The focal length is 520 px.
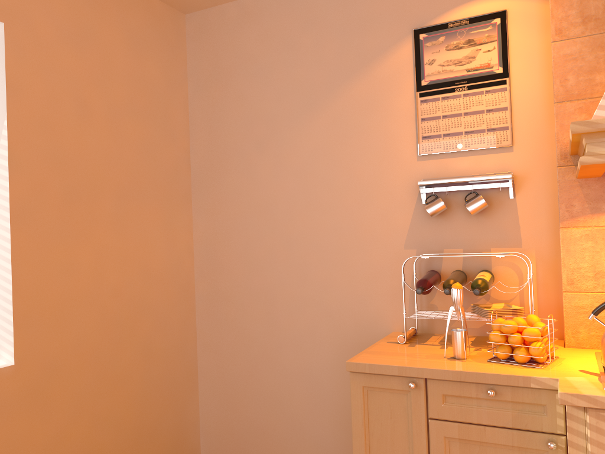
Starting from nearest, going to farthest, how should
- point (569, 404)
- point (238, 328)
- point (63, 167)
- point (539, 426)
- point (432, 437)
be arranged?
1. point (569, 404)
2. point (539, 426)
3. point (432, 437)
4. point (63, 167)
5. point (238, 328)

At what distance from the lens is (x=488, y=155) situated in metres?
2.36

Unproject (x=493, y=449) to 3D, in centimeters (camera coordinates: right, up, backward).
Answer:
(65, -76, -179)

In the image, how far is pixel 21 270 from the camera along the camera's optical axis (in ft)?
6.93

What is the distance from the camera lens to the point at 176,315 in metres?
2.94

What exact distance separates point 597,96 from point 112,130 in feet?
7.04

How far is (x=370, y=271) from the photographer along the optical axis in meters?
2.61

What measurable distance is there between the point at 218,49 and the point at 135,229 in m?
1.14

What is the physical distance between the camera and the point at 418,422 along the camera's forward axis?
74.7 inches

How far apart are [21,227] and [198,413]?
1.54 m

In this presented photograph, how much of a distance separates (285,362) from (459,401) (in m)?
1.18

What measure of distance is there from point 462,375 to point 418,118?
1234mm

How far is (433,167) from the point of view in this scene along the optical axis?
2.46 metres

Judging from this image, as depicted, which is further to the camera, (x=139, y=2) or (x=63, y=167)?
(x=139, y=2)

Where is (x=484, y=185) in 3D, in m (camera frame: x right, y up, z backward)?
(0.81, 0.19, -2.33)

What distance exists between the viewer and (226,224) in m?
2.99

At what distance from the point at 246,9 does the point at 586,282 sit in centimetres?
220

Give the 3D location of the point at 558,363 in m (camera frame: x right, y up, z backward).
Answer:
(0.91, -0.48, -1.86)

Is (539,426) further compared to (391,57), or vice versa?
(391,57)

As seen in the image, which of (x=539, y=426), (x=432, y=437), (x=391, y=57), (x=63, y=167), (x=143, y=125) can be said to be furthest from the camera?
(x=143, y=125)

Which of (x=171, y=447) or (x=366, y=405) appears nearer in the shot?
(x=366, y=405)

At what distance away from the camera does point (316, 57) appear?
2732 millimetres

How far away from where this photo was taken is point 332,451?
8.86ft
